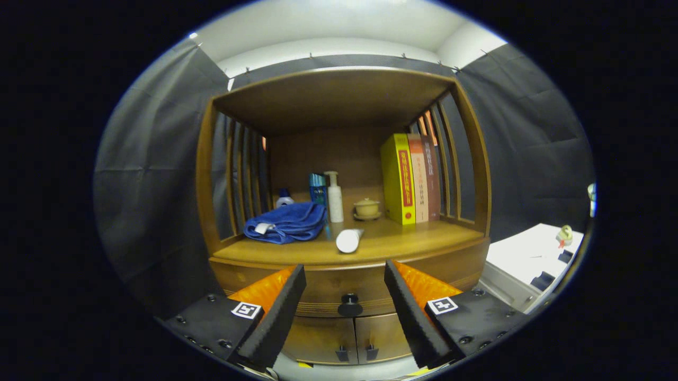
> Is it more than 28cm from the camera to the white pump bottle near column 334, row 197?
yes
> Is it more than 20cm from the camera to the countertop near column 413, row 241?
yes
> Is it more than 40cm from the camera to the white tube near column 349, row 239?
no
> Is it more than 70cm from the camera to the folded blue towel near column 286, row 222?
no
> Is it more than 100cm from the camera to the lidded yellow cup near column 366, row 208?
no
